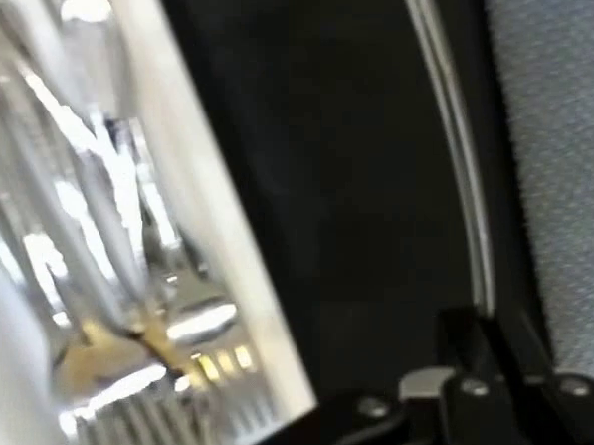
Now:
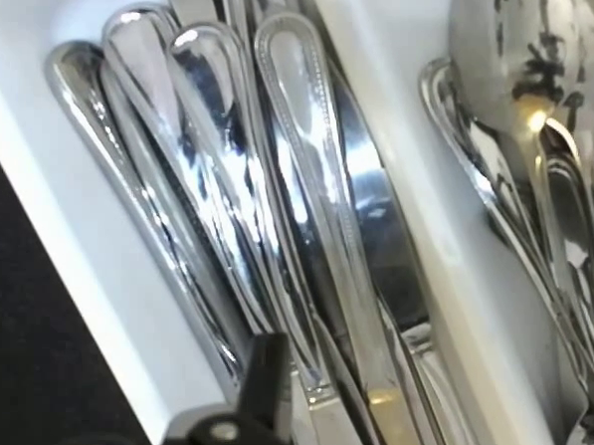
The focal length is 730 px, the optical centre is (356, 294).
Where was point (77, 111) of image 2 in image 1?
out of view
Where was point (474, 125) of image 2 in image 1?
out of view
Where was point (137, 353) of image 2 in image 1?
out of view
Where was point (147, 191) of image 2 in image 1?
out of view
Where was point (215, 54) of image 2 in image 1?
out of view
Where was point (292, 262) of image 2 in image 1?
out of view
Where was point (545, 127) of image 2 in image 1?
out of view
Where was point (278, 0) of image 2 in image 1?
out of view
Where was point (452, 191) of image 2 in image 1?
out of view
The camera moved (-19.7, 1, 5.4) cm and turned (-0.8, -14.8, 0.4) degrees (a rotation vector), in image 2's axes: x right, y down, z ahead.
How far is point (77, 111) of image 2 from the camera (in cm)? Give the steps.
Match in image 1: out of view, so can't triangulate
Estimated depth ≈ 21.4 cm
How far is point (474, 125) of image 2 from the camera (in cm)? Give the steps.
Match in image 1: out of view, so can't triangulate
Estimated depth ≈ 21.7 cm
